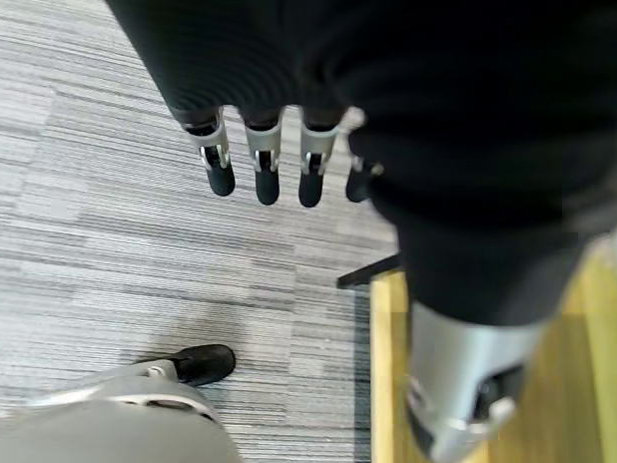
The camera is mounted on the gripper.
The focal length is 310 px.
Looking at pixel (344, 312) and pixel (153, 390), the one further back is pixel (344, 312).
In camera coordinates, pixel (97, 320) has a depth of 52.9 cm.
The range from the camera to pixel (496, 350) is 7.0 cm.
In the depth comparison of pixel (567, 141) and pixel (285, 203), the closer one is pixel (567, 141).
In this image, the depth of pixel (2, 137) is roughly 57.4 cm.
